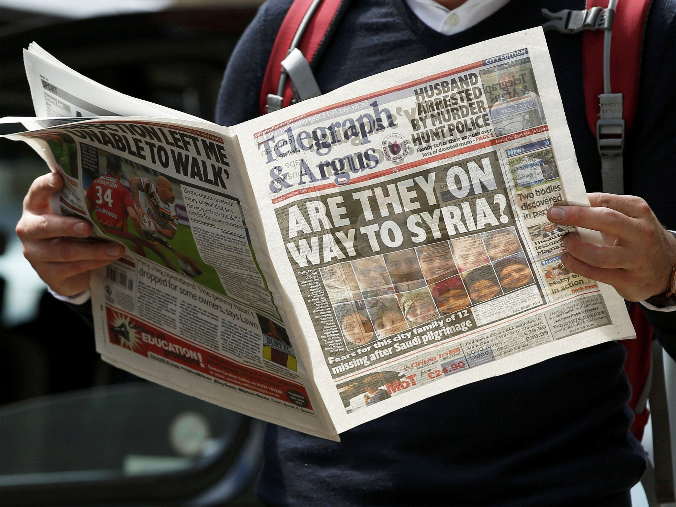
Input: How long is it, the grey strap buckle at pixel (578, 19)? Measure in centimeters. Write numbers in words.
Output: seven centimetres
Input: Depth of the grey strap buckle at pixel (578, 19) from the viewer? Measure in centimeters. Write numbers in words.
Output: one hundred centimetres
